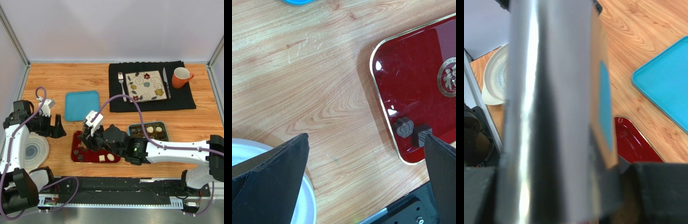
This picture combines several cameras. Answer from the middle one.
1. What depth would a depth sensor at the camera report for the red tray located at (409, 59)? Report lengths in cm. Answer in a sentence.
It's about 25.2 centimetres away.
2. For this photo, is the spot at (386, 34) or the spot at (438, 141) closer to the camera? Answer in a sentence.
It's the spot at (438, 141).
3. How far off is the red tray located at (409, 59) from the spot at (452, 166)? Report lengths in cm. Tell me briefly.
Looks like 18.6 centimetres.
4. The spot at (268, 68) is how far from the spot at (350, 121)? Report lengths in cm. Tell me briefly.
10.7 centimetres or so.
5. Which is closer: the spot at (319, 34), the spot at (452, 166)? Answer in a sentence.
Pretty sure it's the spot at (452, 166).
